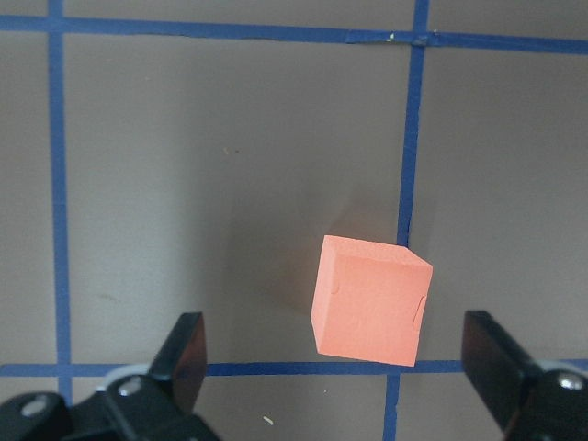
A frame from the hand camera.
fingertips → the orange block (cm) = 10
